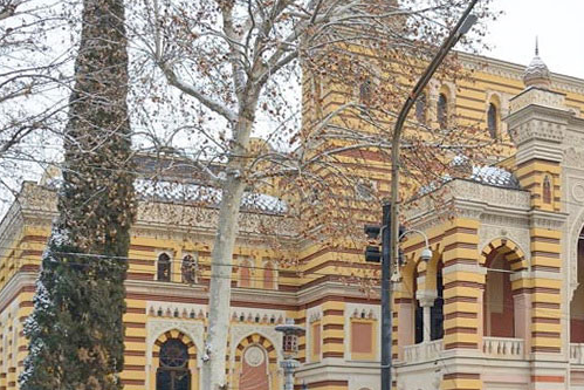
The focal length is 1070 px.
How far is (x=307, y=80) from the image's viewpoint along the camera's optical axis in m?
25.9

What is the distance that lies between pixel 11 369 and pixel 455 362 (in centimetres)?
1677

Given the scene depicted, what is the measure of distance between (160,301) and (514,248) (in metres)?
12.7

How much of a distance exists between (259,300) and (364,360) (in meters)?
4.74

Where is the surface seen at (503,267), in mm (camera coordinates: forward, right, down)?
(37957, 7615, 2604)

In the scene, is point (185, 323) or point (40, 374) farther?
point (185, 323)

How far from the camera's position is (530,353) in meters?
34.1

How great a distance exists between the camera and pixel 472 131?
26137mm

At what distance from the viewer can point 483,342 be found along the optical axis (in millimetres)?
33851

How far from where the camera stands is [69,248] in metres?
33.0

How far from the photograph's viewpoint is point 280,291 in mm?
40542

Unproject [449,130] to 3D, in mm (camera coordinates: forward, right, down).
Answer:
(26123, 3882, -1583)

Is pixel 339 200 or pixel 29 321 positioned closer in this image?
pixel 339 200

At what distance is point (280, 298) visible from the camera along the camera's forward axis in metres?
40.4

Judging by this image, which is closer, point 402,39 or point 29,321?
point 402,39

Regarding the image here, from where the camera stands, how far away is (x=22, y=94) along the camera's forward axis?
22.5m

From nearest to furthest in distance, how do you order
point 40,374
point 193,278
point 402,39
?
point 402,39 < point 40,374 < point 193,278

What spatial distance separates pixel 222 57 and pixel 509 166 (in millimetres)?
16586

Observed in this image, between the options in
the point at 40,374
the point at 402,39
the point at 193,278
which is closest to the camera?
the point at 402,39

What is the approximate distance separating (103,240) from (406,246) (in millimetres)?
10808

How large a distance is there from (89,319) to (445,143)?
43.7ft

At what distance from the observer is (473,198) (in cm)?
3399

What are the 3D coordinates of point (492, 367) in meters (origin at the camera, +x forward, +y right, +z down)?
(33.68, 6.40, 5.50)
